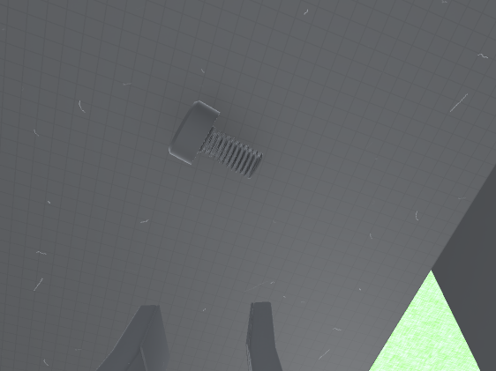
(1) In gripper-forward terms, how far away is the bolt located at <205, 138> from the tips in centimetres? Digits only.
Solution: 8.8
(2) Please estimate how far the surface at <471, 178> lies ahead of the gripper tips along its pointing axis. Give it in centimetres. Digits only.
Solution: 11.6
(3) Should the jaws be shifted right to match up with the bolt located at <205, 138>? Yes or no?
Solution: no
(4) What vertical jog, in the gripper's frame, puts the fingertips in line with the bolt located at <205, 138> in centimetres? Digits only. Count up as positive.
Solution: +3.5
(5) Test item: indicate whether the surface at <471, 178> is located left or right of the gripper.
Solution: right
